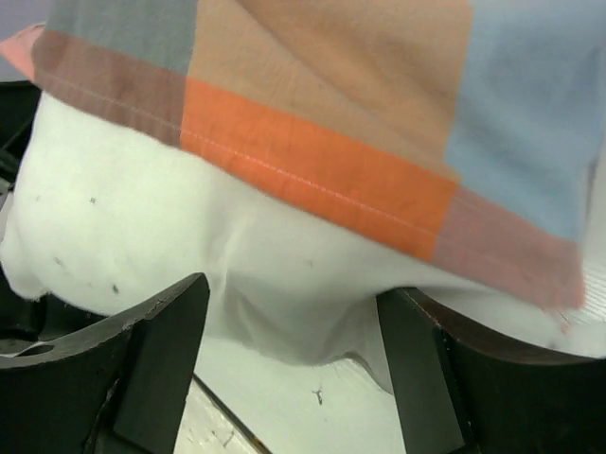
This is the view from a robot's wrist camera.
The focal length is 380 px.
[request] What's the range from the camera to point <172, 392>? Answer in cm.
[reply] around 10.8 centimetres
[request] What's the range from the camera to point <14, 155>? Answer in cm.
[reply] around 24.0 centimetres
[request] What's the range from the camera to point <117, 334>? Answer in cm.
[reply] around 8.4 centimetres
